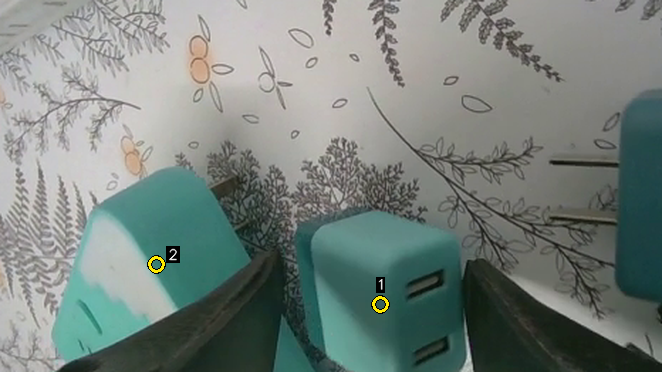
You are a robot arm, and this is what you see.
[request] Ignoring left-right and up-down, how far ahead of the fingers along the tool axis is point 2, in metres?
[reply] 0.007m
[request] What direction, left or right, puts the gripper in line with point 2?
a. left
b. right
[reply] a
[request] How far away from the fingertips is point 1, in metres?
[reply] 0.019m
